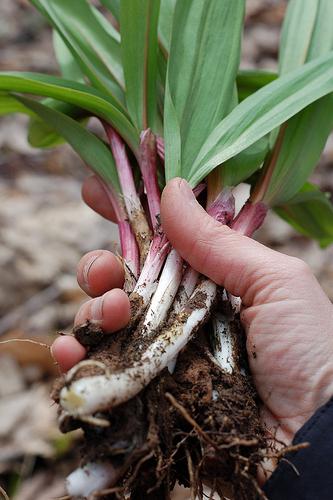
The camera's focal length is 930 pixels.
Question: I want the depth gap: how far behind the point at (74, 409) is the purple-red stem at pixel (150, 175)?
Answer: About 85 mm.

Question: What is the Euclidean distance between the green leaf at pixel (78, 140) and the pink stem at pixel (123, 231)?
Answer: About 51 mm.

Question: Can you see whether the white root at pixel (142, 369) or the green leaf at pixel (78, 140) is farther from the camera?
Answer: The green leaf.

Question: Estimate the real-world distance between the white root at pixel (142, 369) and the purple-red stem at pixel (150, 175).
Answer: About 104 mm.

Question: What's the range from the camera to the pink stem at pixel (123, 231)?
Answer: About 410 mm.

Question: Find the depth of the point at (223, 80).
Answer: About 416 mm.

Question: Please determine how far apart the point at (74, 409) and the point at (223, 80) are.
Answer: About 169 mm.

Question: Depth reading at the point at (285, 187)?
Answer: About 420 mm.

